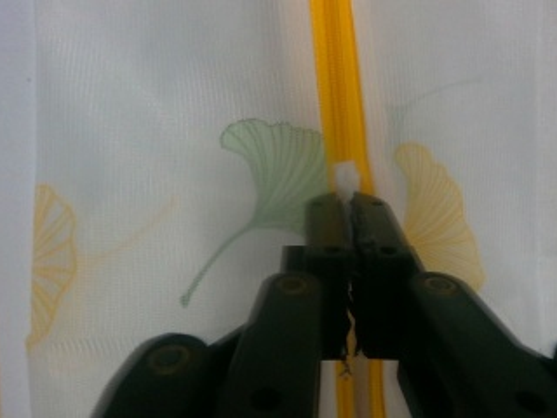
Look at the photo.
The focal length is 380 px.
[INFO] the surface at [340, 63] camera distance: 11.4 centimetres
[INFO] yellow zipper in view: yes
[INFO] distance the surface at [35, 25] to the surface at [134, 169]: 5.8 centimetres
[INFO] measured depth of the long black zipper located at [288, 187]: long black zipper not found
